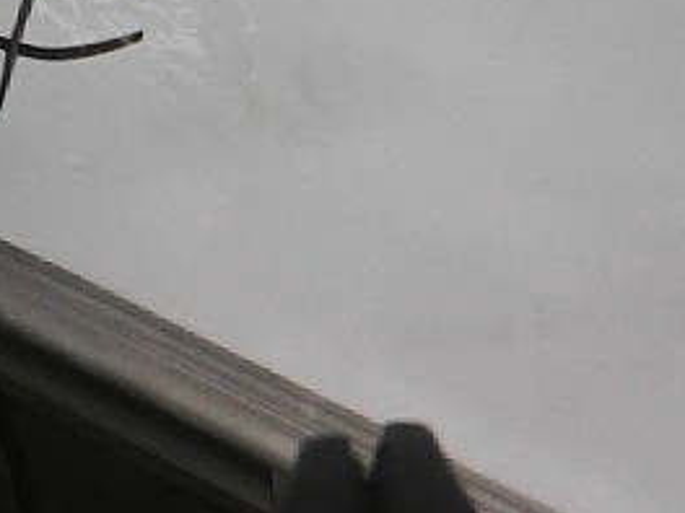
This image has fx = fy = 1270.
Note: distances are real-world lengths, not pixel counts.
> Can you estimate how far the point at (242, 115) is from the point at (403, 81)?
4.1 cm.
> depth from camera for the point at (499, 167)
27.7 cm.
> So is the point at (512, 73) further from the camera than 20 cm, would you say? (Y/N)
Y.
> Distance, the point at (252, 146) to the point at (499, 167)?
6.1 cm.
> Work out how far the point at (229, 125) is from the camera's viewpoint.
30.2 cm.
> How far is the point at (403, 81) from me, looking through this camera?
28.3 cm.
